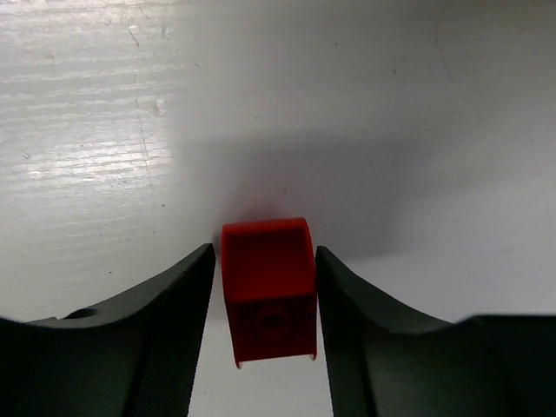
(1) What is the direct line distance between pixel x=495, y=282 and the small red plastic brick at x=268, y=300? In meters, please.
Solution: 0.130
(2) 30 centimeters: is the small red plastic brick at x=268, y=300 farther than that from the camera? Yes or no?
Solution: no
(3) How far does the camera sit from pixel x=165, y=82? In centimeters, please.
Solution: 11.7
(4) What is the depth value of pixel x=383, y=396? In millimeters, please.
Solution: 61
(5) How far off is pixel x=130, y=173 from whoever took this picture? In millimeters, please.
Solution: 131
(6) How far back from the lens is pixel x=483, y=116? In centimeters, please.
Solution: 13.3
